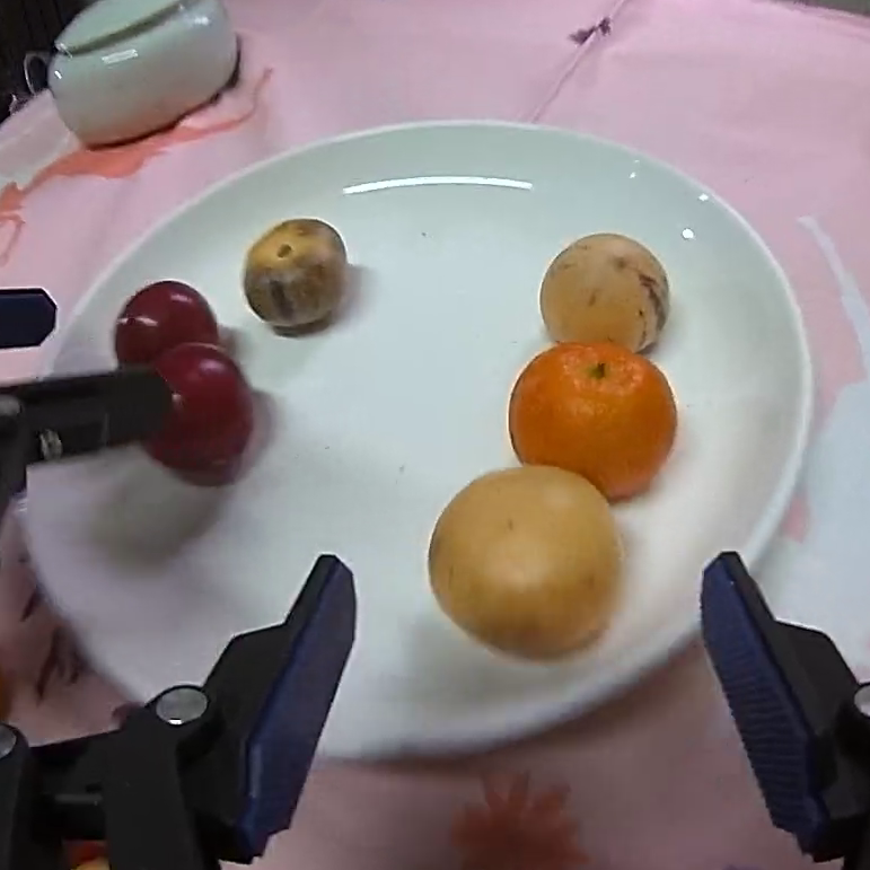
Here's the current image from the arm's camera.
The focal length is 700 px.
Prompt: To push the small tan fruit at pixel (293, 278) closer to the tan round fruit at pixel (526, 553), which way in the camera image should the gripper shove it, left or right?
Response: Right

Prompt: To get the small tan fruit at pixel (293, 278) sliding toward the orange at pixel (595, 411), which side of it do I hit, right or left, camera view?
Response: Left

Prompt: After rotating the image 180 degrees, would the tan round fruit at pixel (526, 553) be shown higher than the orange at pixel (595, 411)?
Response: Yes

Prompt: If an ultrasonic sensor beside the lens pinged both, which echo would return last: the small tan fruit at pixel (293, 278) or the tan round fruit at pixel (526, 553)?
Response: The small tan fruit

Prompt: Scanning the photo from top to bottom, which of the orange at pixel (595, 411) or the small tan fruit at pixel (293, 278) would you reach first?
Response: The small tan fruit

Prompt: If the gripper always grabs whichever remaining object is closest to the camera, would it grab the tan round fruit at pixel (526, 553) later than the small tan fruit at pixel (293, 278)?
Response: No

